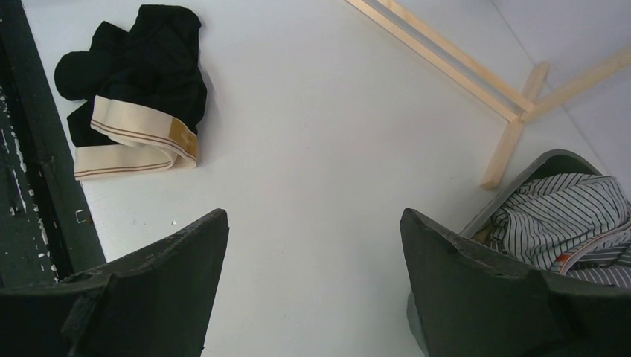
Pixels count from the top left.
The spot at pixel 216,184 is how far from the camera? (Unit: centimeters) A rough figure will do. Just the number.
36

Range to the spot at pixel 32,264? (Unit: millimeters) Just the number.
296

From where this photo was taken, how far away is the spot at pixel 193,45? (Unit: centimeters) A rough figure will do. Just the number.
40

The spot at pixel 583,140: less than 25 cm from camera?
nope

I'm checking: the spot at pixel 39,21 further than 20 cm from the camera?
yep

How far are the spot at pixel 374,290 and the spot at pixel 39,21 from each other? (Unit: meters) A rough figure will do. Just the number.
0.50

